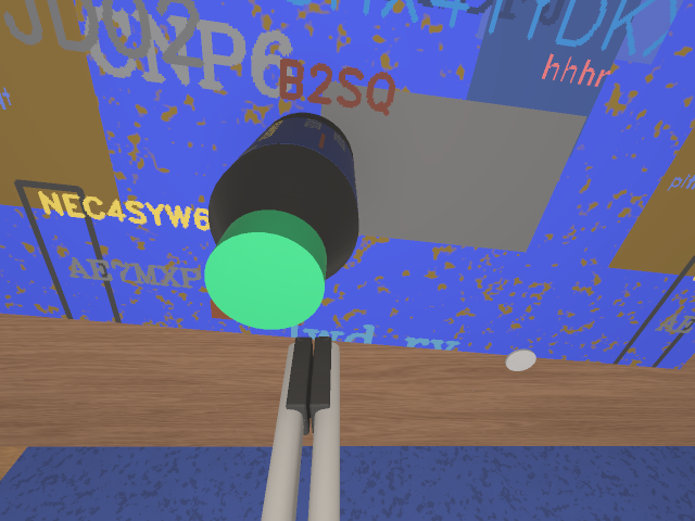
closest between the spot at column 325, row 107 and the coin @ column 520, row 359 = The spot at column 325, row 107
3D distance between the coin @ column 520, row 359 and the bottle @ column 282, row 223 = 9.3 inches
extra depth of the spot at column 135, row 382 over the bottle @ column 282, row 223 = 7.1 inches
